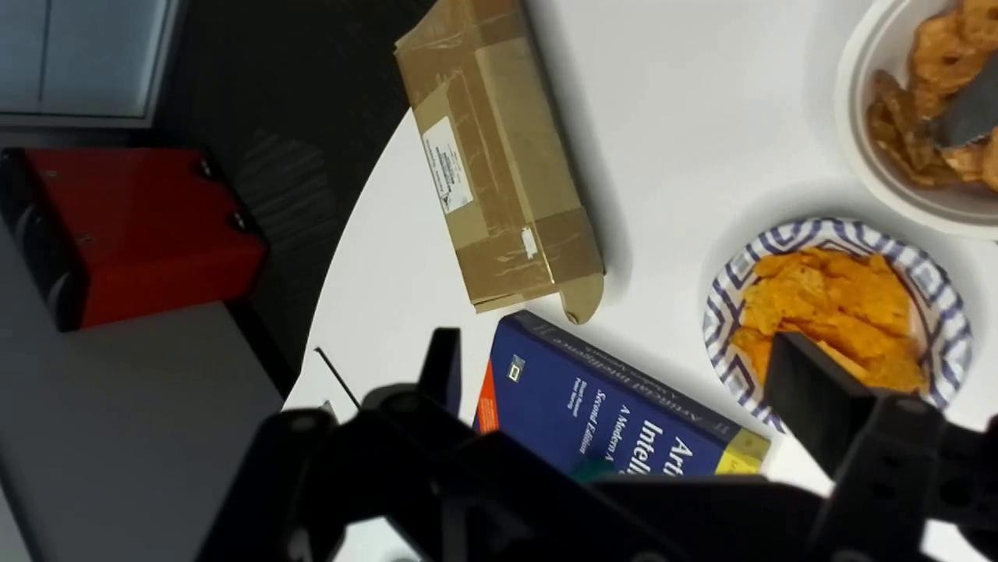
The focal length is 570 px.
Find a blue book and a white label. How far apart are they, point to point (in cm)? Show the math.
Blue book: pixel (601, 420), depth ≈ 47.8 cm
White label: pixel (455, 196), depth ≈ 51.5 cm
Gap in the image plane ≈ 23.0 cm
Depth gap = 51.5 - 47.8 = 3.7 cm
Total distance = √(gap in the image plane² + depth gap²) = √(23.0² + 3.7²) = 23.3 cm
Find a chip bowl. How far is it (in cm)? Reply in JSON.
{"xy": [940, 325], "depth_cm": 33.9}
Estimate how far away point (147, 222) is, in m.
2.01
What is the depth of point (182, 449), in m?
1.89
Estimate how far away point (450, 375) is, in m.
0.13
